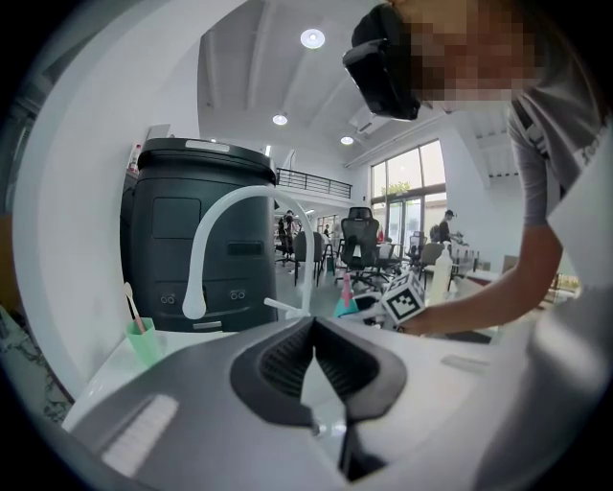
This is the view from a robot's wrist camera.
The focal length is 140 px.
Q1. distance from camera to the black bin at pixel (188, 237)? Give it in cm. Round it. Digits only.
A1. 36

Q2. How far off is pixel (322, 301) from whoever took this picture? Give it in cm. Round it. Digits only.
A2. 170

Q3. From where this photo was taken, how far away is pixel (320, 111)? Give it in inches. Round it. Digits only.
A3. 171

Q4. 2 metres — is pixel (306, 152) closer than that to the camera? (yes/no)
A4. no

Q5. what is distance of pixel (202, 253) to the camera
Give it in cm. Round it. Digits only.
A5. 14

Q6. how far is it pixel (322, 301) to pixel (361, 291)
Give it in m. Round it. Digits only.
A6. 0.69

